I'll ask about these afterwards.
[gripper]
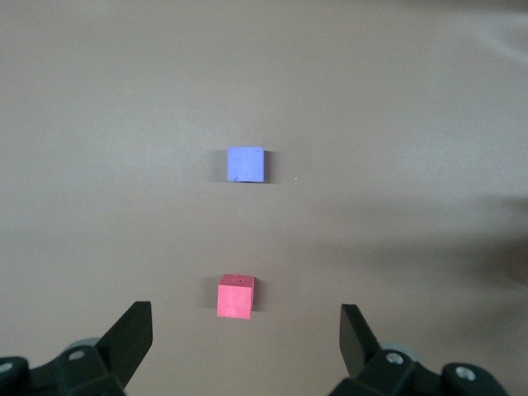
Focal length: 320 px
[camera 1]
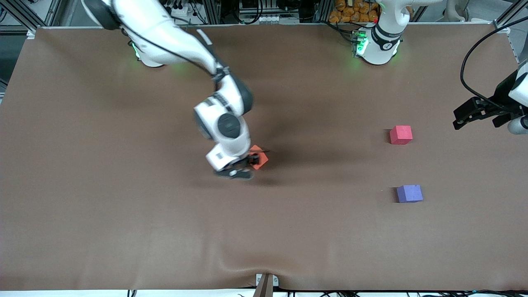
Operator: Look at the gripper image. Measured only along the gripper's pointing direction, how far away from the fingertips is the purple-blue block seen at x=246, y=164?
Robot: Looking down the gripper's axis, the fingertips are behind the purple-blue block seen at x=246, y=164 by 390 mm.
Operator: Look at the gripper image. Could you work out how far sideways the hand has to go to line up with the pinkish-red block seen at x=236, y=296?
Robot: The arm's lateral step to align the jaws with the pinkish-red block seen at x=236, y=296 is 44 mm left.
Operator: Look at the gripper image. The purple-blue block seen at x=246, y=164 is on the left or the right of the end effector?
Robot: Horizontally, the purple-blue block seen at x=246, y=164 is offset from the gripper to the left.
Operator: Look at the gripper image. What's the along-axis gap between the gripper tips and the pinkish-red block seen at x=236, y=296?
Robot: Along where the gripper points, the separation between its tips and the pinkish-red block seen at x=236, y=296 is 391 mm.
